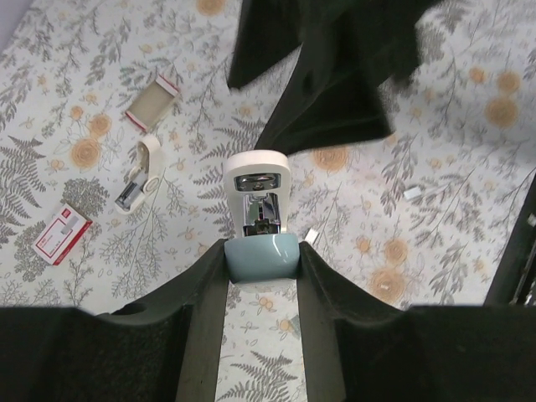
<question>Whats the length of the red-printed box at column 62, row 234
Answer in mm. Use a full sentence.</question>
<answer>At full length, the red-printed box at column 62, row 234 measures close to 69 millimetres.</answer>
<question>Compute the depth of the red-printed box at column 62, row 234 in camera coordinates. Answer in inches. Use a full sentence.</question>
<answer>The range from the camera to the red-printed box at column 62, row 234 is 15.5 inches.</answer>
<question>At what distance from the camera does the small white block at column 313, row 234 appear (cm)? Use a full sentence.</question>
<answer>The small white block at column 313, row 234 appears at a camera distance of 39.1 centimetres.</answer>
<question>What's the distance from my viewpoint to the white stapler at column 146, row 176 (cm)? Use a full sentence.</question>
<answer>The camera sees the white stapler at column 146, row 176 at a depth of 39.2 centimetres.</answer>
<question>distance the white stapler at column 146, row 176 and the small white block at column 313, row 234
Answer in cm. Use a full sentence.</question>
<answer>In the real scene, the white stapler at column 146, row 176 and the small white block at column 313, row 234 are separated by 21.3 centimetres, point to point.</answer>
